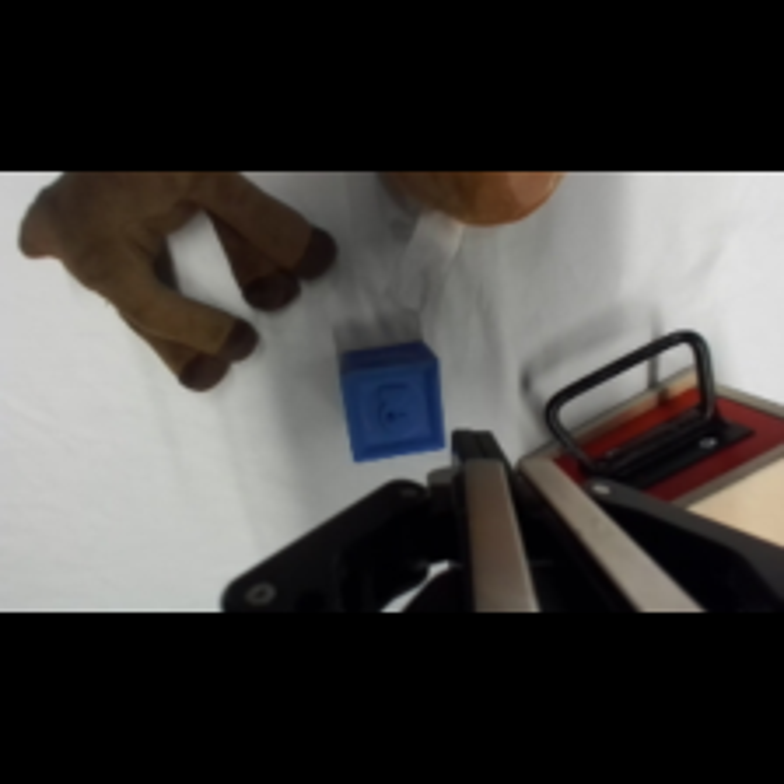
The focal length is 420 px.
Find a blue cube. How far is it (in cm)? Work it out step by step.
Location: (393, 400)
Opposite edges: (344, 408), (440, 393)
Apparent size = sqrt((440 - 344)**2 + (408 - 393)**2) = 97 px
Real size ~ 5.6 cm
Distance = focal length * real size / apparent size = 420 * 5.6 / 97 = 24.2 cm
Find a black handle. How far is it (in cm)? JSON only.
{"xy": [638, 393], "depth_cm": 31.3}
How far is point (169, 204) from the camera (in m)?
0.21
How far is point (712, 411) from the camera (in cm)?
26.1
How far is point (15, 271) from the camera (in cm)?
24.7
